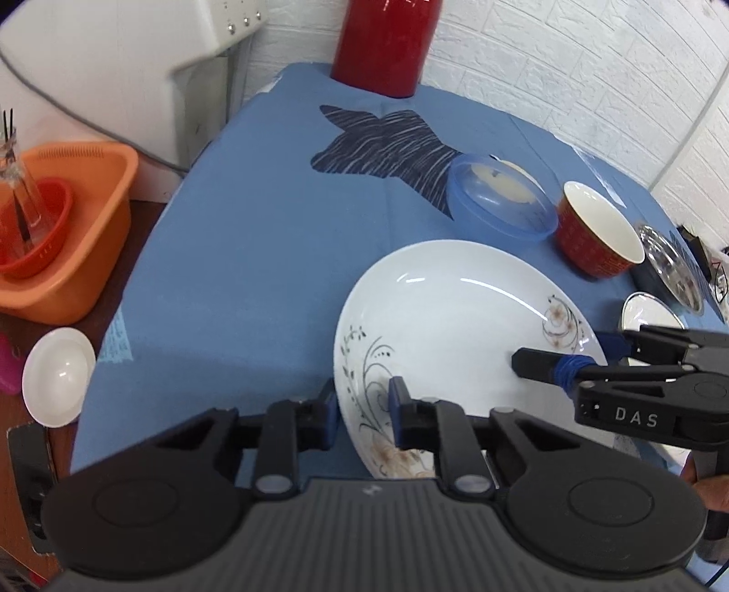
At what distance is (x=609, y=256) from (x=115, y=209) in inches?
19.79

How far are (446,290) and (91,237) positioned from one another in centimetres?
34.7

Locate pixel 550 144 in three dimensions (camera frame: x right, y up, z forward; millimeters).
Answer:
(319, 291, 514)

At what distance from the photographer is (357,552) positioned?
0.043 metres

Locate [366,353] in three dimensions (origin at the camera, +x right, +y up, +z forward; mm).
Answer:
(-5, -25, 167)

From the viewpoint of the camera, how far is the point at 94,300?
0.310 m

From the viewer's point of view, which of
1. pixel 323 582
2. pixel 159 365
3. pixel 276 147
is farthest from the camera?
pixel 276 147

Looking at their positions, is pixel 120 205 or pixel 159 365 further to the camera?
pixel 120 205

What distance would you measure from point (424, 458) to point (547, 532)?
0.112m

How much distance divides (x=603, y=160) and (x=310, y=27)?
674mm

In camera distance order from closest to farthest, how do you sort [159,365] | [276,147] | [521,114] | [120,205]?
[159,365] → [276,147] → [120,205] → [521,114]

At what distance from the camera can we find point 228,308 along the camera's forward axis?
18.3 centimetres

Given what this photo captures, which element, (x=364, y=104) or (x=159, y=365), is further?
(x=364, y=104)

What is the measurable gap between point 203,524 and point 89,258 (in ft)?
1.205

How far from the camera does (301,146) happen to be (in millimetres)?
294

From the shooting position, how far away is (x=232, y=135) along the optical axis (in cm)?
28.4

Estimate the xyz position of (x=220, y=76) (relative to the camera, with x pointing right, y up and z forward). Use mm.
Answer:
(-266, 388, 442)

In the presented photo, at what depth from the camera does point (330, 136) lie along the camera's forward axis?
1.041 ft

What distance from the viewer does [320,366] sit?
178 millimetres

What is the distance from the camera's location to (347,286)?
0.699ft

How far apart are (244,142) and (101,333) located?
274mm

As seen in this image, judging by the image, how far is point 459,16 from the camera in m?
0.404

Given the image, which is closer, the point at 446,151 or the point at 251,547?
the point at 251,547
